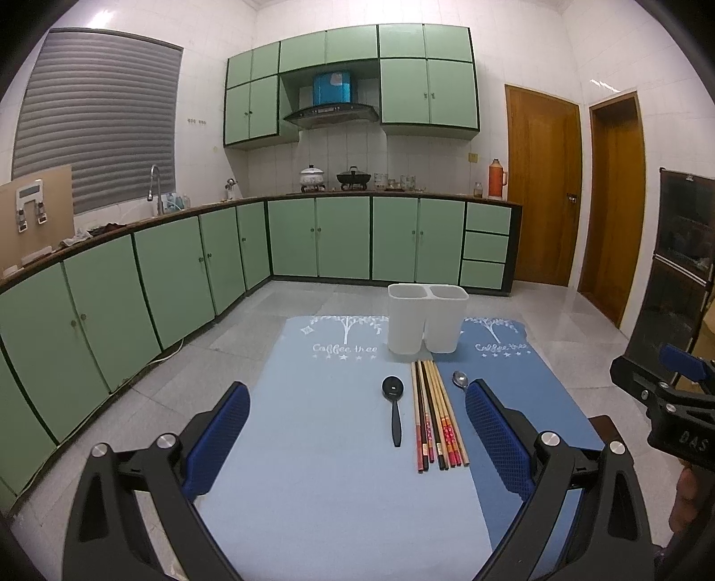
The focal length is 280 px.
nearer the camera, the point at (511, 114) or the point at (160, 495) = point at (160, 495)
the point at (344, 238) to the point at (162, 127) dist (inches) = 72
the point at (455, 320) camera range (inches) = 20
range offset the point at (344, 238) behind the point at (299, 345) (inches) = 65
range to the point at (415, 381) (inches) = 18
